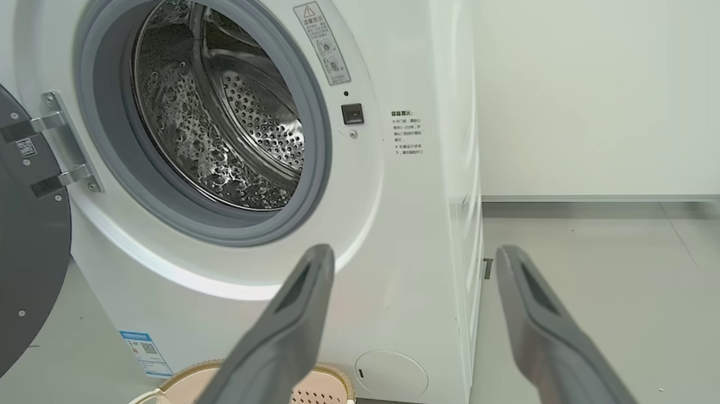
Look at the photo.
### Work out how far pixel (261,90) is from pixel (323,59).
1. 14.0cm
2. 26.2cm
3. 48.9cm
3

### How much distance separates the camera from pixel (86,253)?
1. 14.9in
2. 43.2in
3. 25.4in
3

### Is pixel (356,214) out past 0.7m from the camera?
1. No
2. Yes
1

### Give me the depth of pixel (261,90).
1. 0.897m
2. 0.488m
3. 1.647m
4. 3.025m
1

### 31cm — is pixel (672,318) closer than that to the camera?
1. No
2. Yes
1

